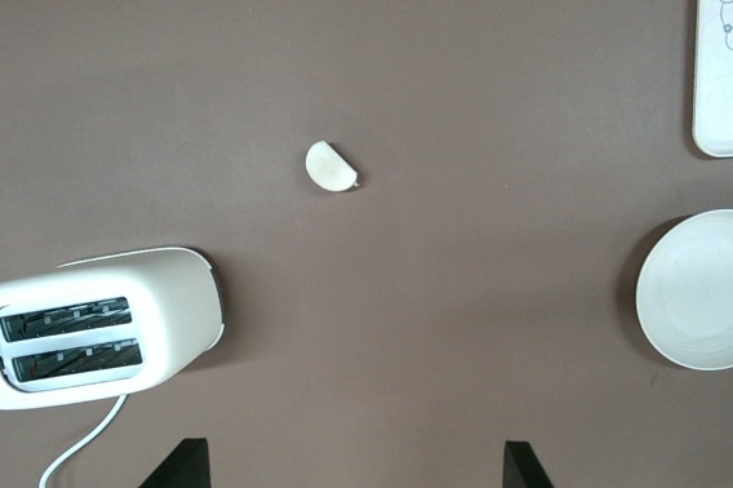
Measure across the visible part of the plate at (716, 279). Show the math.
Real size ~ 19.9 cm
Edges: (716, 211), (716, 369)
Apparent size = 369 - 211 = 158 px
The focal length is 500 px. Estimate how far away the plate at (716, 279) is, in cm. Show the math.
Distance = focal length * real size / apparent size = 500 * 19.9 / 158 = 63.0 cm
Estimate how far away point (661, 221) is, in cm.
61.2
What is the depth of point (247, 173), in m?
0.608
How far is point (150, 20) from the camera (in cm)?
57.8
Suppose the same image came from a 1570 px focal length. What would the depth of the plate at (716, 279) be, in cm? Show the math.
Distance = focal length * real size / apparent size = 1570 * 19.9 / 158 = 197.7 cm
